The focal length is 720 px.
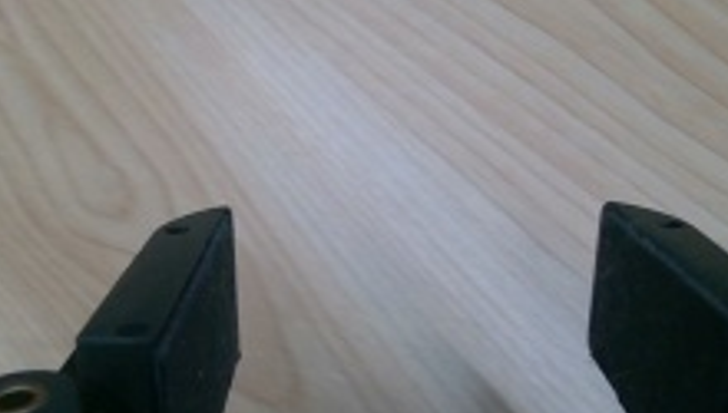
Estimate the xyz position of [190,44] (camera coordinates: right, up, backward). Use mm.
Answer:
(-40, 37, -164)

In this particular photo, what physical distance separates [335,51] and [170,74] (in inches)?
1.48

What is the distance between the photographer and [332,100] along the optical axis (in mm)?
158

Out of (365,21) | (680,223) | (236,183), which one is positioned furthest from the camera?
(365,21)

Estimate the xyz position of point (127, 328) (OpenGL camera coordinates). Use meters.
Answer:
(-0.023, -0.012, -0.068)

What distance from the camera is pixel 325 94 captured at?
0.159 metres

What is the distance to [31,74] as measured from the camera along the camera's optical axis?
15.7 cm

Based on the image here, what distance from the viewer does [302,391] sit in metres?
0.126

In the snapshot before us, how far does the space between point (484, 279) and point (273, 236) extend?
0.042m

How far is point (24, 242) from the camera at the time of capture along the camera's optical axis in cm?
13.6

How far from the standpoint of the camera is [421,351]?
13.0 cm

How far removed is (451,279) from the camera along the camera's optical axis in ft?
0.453

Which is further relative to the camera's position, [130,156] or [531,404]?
[130,156]

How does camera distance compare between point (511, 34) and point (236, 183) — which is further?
point (511, 34)

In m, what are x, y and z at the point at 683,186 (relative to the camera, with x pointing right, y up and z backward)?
(0.068, 0.004, -0.153)

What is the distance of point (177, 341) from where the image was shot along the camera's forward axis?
7.0 cm

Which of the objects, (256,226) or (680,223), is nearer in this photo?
(680,223)

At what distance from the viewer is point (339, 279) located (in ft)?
0.448

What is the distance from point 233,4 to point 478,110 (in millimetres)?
64

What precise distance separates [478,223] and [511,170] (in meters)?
0.015

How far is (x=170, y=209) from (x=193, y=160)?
0.48 inches

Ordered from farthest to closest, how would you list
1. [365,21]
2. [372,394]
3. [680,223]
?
[365,21]
[372,394]
[680,223]

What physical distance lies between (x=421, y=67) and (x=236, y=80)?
4.2 centimetres
